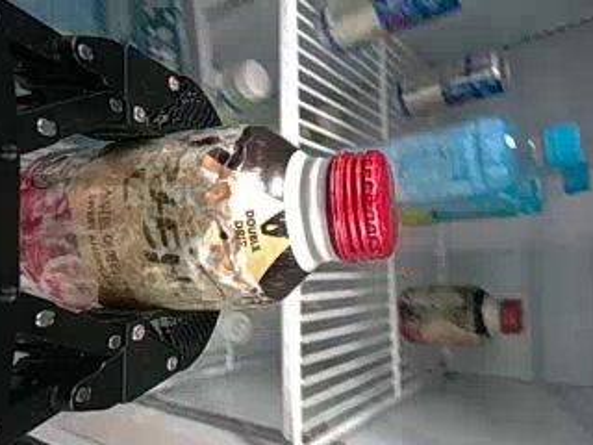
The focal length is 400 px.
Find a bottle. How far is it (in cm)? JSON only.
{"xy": [188, 221], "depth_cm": 11.8}
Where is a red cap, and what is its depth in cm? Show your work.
Pixel: (362, 214)
Edges: (358, 153), (366, 259)
Size in pixels = sqrt((366 - 358)^2 + (259 - 153)^2) = 106 px
True size: about 3.2 cm
Distance = focal length * true size / size in pixels = 400 * 3.2 / 106 = 12.1 cm
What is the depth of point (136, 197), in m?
0.124
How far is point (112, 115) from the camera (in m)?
0.113
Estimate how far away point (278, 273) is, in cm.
12.4
